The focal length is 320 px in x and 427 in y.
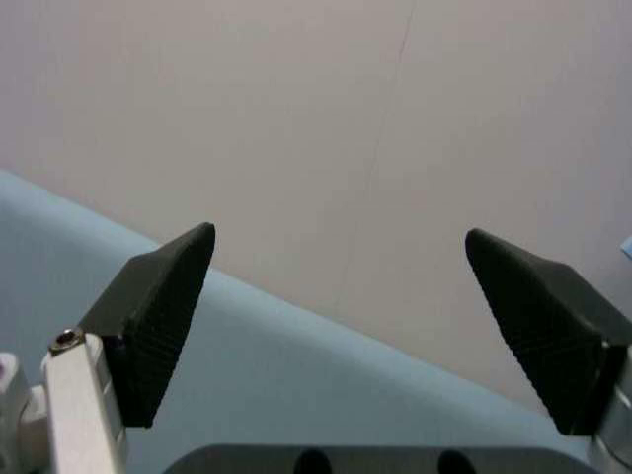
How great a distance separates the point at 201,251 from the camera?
113 millimetres

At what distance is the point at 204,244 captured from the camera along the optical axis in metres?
0.12
